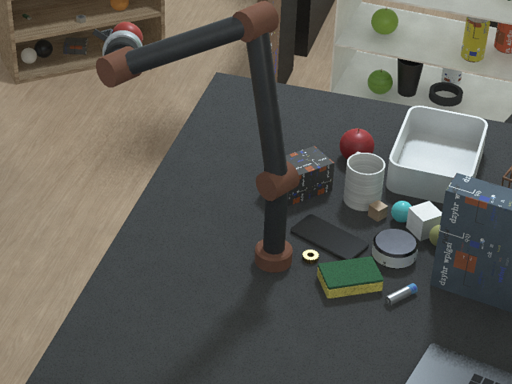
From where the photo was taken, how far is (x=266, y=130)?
197.7 centimetres

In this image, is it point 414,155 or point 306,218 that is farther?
point 414,155

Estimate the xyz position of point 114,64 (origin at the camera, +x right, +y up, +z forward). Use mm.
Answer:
(-233, 210, 1886)

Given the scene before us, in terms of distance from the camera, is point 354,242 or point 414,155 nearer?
point 354,242

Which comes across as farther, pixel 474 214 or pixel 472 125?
pixel 472 125

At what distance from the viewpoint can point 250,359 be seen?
1947 millimetres

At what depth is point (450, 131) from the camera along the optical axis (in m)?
2.50

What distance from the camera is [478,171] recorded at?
2.41 metres

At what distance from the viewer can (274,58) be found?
3560 mm

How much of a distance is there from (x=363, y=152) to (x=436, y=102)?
3.385ft

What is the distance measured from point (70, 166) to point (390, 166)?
61.88 inches

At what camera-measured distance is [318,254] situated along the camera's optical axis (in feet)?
7.09

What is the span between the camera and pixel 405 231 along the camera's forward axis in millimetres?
2186

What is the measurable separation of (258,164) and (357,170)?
0.720 feet

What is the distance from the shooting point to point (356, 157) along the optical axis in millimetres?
2295

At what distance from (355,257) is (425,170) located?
33.9 cm

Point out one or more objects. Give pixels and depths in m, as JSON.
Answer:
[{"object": "battery", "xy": [401, 294], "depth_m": 2.068}, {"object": "mug", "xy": [363, 180], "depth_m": 2.246}]

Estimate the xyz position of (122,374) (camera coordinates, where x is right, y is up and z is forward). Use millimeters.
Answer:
(-224, -304, 1910)
